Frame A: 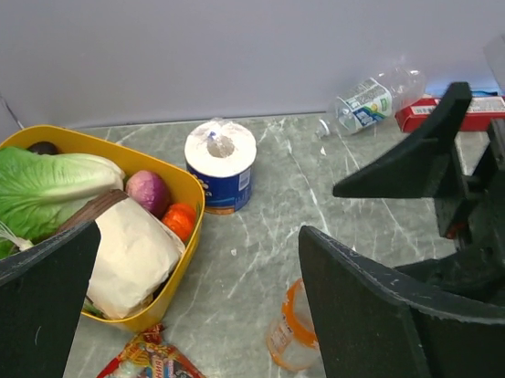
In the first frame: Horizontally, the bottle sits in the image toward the right.
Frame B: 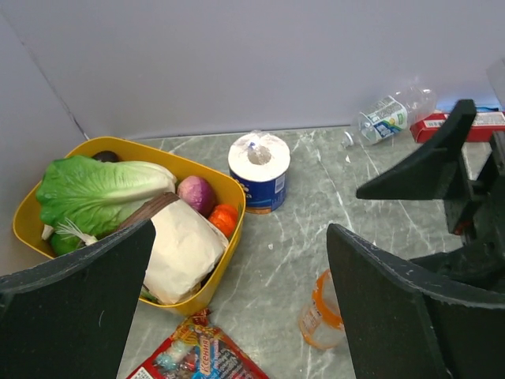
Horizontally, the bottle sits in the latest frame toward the right.
